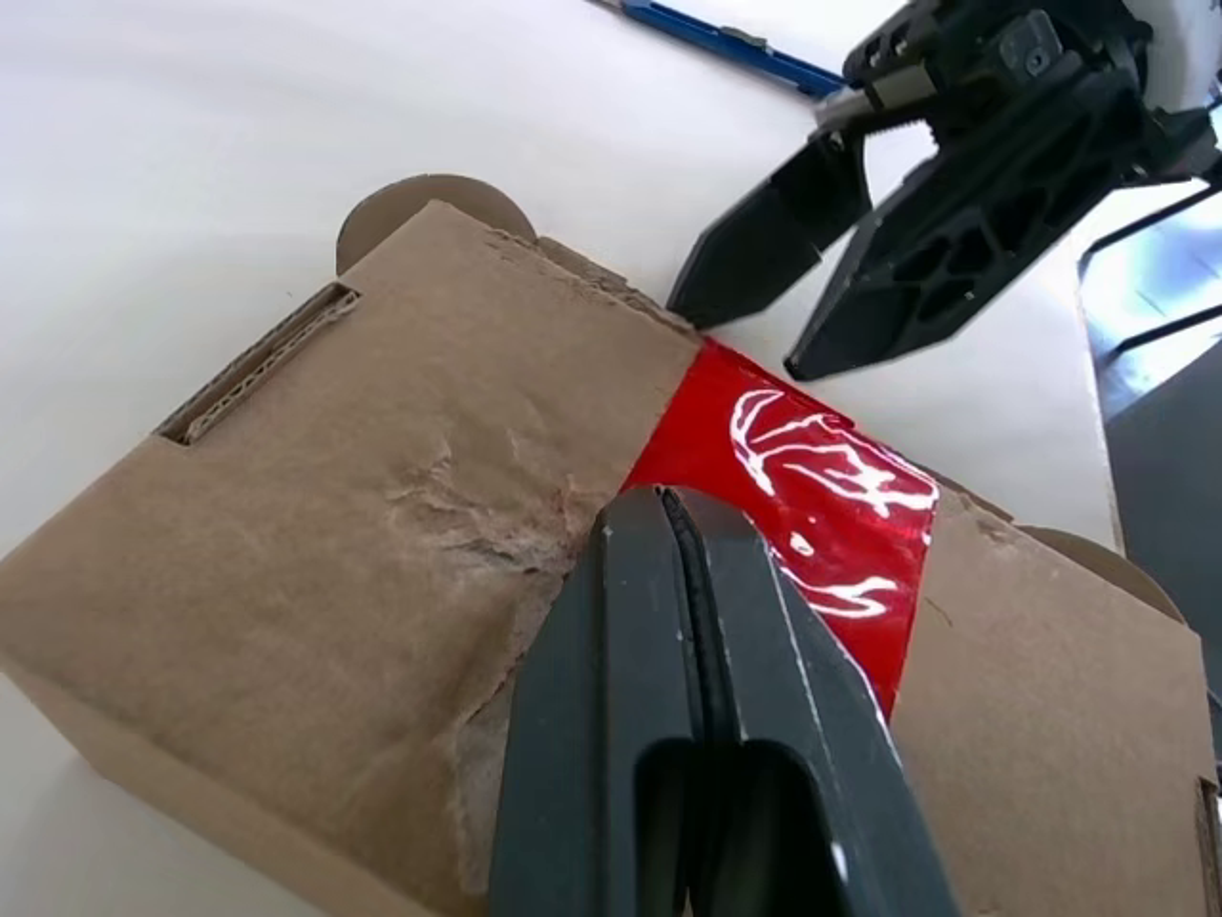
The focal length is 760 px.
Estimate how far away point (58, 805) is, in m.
0.110
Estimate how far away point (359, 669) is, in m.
0.084
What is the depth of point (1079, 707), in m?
0.110
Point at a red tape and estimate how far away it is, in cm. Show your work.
Position in the image: (814, 497)
Edges: (674, 395), (915, 603)
Apparent size = √((915 − 674)² + (603 − 395)²) = 318 px
Real size ≈ 4.9 cm
Distance = focal length × real size ÷ apparent size = 760 × 4.9 ÷ 318 = 11.7 cm
